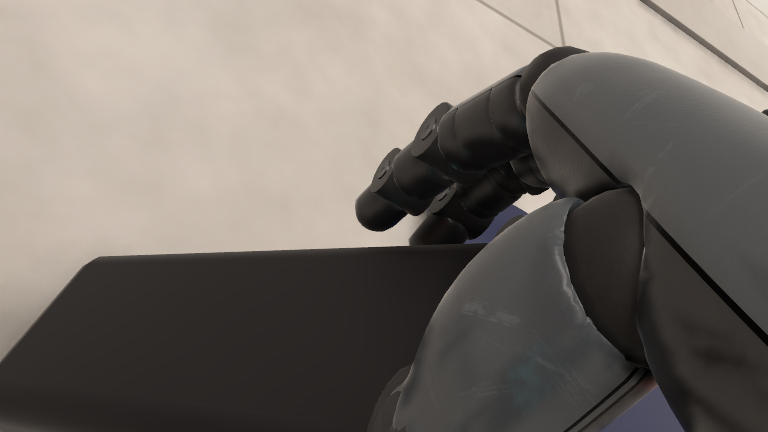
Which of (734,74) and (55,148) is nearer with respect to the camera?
(55,148)

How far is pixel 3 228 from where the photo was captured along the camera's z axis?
304mm

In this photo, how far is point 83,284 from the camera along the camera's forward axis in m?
0.262

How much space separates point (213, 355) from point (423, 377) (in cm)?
11.2

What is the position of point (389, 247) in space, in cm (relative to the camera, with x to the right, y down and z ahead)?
(0.2, 1.0, 20.3)

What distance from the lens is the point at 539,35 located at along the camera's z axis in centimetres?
69.4

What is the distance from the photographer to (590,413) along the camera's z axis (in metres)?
0.088

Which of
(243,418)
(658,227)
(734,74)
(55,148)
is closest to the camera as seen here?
(658,227)

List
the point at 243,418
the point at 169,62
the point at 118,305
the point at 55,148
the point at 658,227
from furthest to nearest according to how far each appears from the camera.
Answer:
the point at 169,62
the point at 55,148
the point at 118,305
the point at 243,418
the point at 658,227

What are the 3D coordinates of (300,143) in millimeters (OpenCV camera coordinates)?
(-56, -49, 432)

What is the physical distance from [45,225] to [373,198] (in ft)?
0.655

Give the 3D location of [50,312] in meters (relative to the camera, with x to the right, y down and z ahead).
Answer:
(-0.132, 0.038, 0.255)

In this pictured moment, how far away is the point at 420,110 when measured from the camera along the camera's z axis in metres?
0.521

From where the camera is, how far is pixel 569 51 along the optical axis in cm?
13.2

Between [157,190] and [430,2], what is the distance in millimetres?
349

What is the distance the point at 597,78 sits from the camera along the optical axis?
0.355 feet

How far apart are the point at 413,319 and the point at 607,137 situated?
92 millimetres

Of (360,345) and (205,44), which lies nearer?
(360,345)

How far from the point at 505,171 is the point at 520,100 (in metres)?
0.053

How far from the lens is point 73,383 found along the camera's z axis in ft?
0.701

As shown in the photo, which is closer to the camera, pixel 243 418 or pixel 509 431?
pixel 509 431

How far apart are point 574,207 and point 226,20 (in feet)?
1.306

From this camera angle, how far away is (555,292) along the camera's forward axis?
0.084 metres
